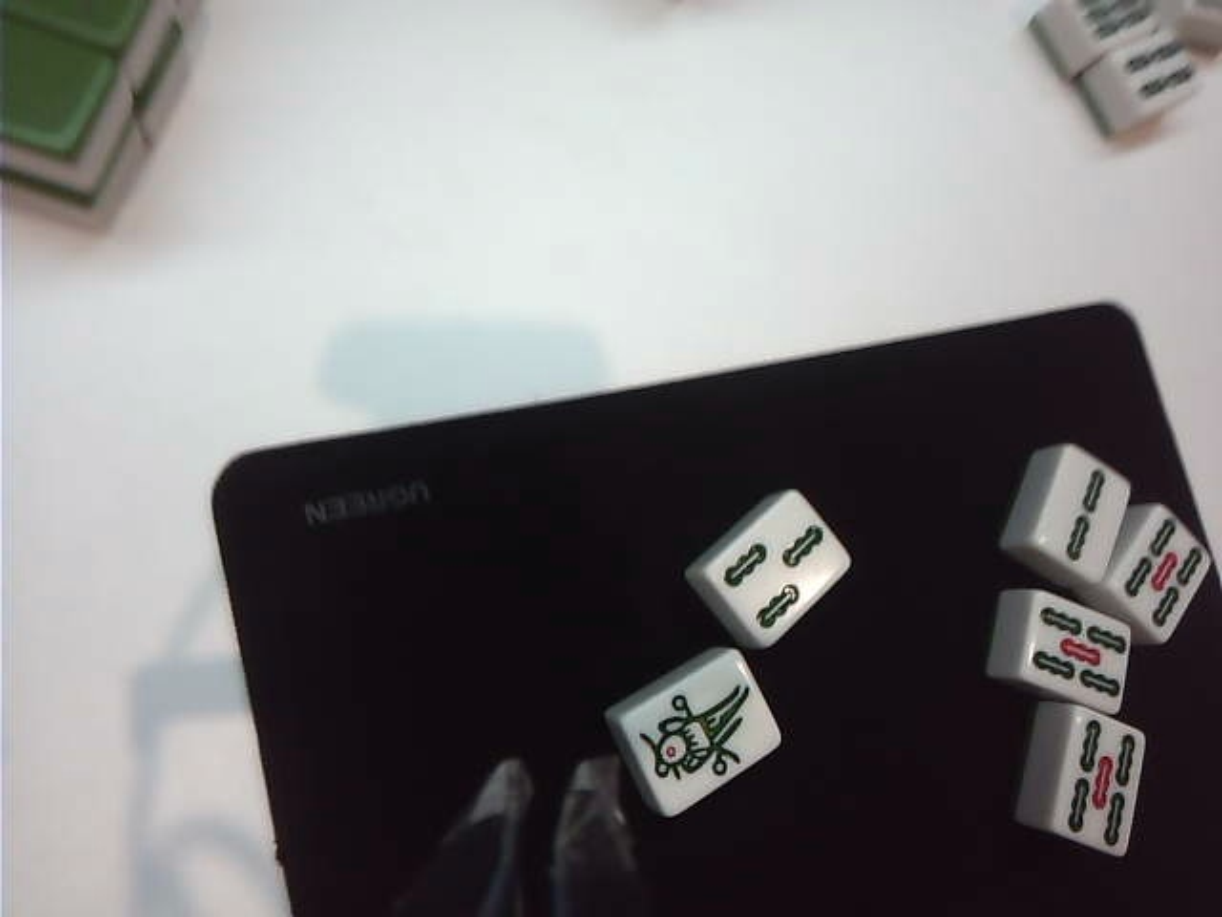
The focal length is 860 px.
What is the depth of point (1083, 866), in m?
0.312
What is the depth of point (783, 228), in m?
0.331
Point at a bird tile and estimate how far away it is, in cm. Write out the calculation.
Location: (692, 732)
Edges: (631, 769), (761, 692)
Apparent size = sqrt((761 - 631)**2 + (769 - 692)**2) = 151 px
Actual size ~ 4.5 cm
Distance = focal length * actual size / apparent size = 860 * 4.5 / 151 = 25.6 cm
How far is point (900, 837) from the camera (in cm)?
29.3
